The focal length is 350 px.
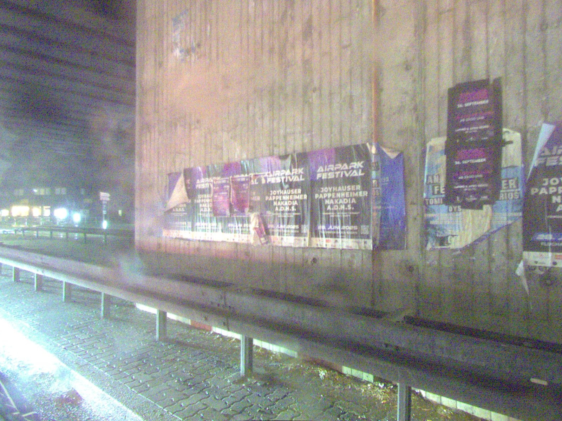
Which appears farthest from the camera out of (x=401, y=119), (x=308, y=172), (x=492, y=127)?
(x=308, y=172)

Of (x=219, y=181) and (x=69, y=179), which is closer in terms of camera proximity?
(x=219, y=181)

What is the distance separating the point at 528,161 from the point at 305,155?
1.65 meters

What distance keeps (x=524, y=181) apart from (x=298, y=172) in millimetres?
1691

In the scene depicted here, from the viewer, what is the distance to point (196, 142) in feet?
13.6

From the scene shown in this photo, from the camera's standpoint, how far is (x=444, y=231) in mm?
2426

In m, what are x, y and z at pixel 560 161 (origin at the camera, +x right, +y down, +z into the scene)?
(1.61, -0.27, 2.03)

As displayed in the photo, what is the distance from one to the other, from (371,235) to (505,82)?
131cm

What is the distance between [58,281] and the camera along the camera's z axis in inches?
278

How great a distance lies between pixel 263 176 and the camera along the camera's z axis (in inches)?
136

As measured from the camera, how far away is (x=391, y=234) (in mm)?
2663

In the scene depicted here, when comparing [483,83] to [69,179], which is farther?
[69,179]

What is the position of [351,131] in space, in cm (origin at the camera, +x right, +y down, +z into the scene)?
(57, -63, 286)

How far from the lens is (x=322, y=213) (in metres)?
3.03

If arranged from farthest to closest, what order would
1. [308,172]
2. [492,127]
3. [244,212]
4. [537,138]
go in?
[244,212], [308,172], [492,127], [537,138]

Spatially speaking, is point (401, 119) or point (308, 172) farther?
point (308, 172)

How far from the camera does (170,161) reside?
14.8ft

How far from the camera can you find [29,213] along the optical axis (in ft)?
190

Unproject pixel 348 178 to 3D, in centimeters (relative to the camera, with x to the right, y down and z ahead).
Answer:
(56, -25, 287)

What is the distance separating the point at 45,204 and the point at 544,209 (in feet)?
222

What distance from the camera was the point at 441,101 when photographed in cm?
244

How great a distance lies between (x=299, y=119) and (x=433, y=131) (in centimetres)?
122

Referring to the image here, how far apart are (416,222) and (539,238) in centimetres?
73
